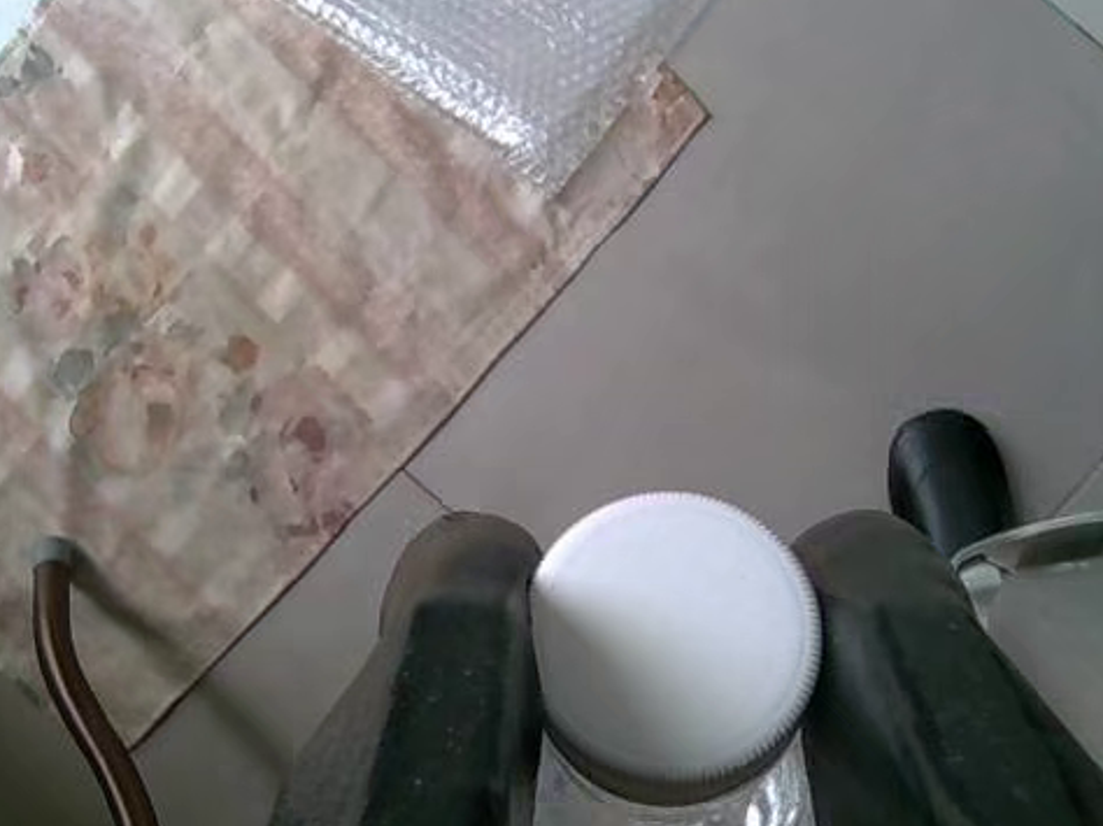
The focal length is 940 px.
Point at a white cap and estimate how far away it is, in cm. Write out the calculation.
Position in the image: (675, 610)
Edges: (663, 493), (690, 783)
Size in the image = √((690 - 663)² + (783 - 493)²) = 291 px
Real size ≈ 2.6 cm
Distance from the camera = focal length · real size / size in the image = 940 · 2.6 / 291 = 8.4 cm
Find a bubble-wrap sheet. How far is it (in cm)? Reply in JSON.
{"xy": [531, 40], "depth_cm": 59.5}
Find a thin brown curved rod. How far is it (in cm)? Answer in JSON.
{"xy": [96, 738], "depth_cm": 58.4}
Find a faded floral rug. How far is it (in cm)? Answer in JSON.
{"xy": [189, 273], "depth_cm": 65.3}
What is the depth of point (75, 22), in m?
0.639
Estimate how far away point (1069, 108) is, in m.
0.577
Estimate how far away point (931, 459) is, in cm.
58.3
